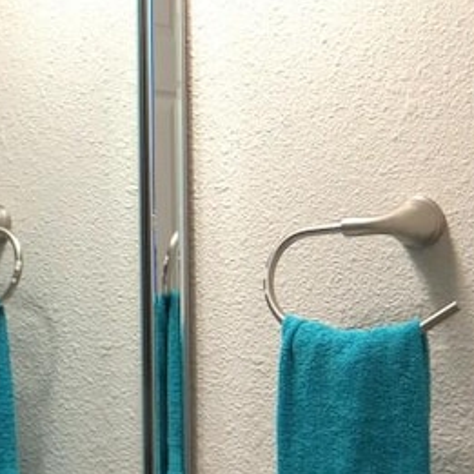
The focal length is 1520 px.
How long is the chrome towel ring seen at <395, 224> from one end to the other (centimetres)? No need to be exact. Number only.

17

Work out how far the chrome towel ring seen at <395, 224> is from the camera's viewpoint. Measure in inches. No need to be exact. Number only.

55

